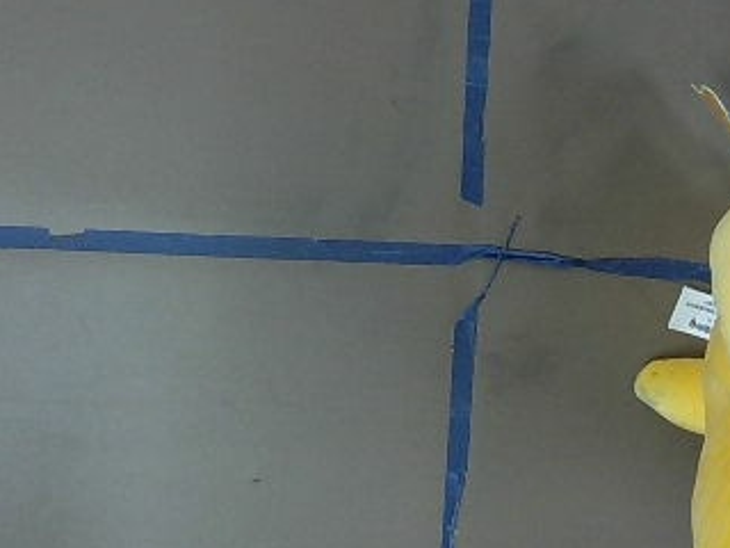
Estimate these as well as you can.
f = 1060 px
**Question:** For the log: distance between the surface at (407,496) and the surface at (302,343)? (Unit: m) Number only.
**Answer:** 0.085

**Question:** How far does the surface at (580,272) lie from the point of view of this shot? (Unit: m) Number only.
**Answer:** 0.471

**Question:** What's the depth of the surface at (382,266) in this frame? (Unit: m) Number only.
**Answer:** 0.473

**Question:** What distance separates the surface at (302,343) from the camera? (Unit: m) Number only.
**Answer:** 0.479

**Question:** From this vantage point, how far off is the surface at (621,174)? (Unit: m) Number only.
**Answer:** 0.465

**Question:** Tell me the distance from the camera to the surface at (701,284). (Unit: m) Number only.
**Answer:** 0.469

